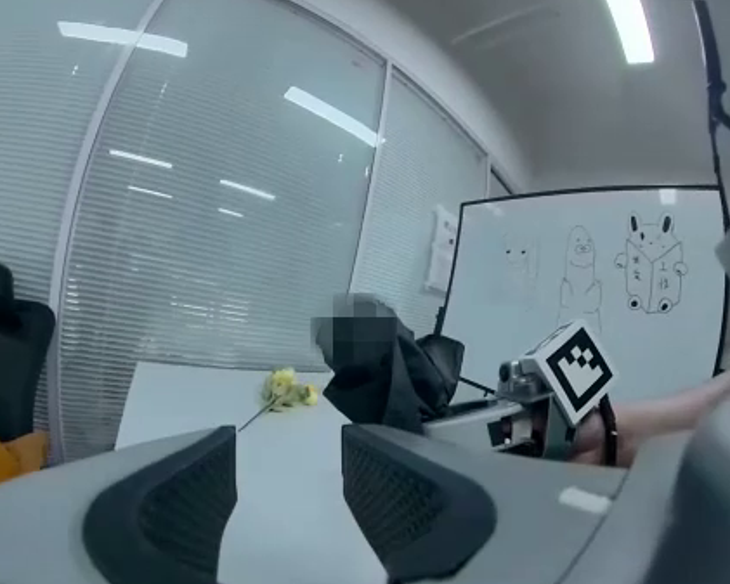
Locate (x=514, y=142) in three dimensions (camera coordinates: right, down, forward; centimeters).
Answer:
(157.9, -147.8, 245.5)

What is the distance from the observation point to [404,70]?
1.32m

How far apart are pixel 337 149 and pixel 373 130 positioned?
10.63 inches

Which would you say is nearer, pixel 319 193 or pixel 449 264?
pixel 319 193

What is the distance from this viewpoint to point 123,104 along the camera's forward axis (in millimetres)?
511

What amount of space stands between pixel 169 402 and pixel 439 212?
63.97 inches

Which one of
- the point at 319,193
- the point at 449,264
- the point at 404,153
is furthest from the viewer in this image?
the point at 449,264

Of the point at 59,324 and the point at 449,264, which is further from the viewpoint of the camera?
the point at 449,264

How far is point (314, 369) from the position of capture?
1121mm

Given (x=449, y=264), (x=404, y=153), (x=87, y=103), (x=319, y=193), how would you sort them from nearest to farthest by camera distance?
(x=87, y=103)
(x=319, y=193)
(x=404, y=153)
(x=449, y=264)

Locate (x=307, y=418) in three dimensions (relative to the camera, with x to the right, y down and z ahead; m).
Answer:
(-0.147, 0.359, 0.680)

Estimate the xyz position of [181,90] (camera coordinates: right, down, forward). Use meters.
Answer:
(-0.583, -0.726, 0.631)

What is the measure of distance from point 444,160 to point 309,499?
5.983 feet

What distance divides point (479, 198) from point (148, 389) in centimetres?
224.2

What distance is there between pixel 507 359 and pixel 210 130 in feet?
4.96

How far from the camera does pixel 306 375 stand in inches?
40.80

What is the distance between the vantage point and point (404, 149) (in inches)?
53.80

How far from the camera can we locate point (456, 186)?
5.656 feet

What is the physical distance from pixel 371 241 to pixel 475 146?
1363 millimetres

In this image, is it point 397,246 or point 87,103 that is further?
point 397,246

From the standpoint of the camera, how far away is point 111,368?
1.892 feet

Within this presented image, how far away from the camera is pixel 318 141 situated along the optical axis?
39.83 inches

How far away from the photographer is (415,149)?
1.42 meters
